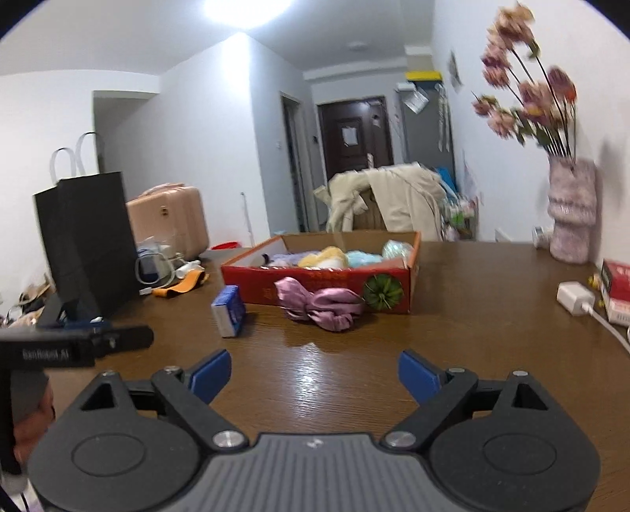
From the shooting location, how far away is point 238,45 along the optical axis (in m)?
2.28

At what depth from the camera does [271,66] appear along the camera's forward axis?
2.88 metres

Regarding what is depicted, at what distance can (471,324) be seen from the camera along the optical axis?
35.2cm

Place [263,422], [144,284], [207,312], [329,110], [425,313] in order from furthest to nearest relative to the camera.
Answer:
[329,110] → [144,284] → [207,312] → [425,313] → [263,422]

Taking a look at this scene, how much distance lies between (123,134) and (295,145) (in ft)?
8.39

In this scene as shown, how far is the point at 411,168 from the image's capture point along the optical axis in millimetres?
1141

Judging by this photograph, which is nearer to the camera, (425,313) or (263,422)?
(263,422)

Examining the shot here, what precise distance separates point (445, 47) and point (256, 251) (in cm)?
256.9

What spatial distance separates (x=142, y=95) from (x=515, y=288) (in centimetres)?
409.7

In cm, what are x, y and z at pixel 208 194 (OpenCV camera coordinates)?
(-122.6, -102.2, 306.4)

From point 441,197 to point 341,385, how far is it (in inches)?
41.86

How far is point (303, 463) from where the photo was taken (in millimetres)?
50

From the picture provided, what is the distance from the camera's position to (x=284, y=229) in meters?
3.45

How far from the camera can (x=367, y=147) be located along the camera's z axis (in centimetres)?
436.8

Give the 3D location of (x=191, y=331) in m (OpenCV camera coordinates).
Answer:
(-0.202, 0.075, 0.438)

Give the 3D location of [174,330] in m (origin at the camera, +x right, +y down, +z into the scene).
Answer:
(-0.239, 0.078, 0.447)

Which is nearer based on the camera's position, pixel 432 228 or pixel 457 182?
pixel 432 228

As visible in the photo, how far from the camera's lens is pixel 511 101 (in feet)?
2.67

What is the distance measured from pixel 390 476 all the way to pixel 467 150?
2.46 metres

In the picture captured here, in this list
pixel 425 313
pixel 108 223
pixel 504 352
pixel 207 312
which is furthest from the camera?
pixel 108 223

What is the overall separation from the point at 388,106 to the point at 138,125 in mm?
3734

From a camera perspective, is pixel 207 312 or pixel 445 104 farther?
pixel 445 104

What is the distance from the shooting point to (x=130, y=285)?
0.65m
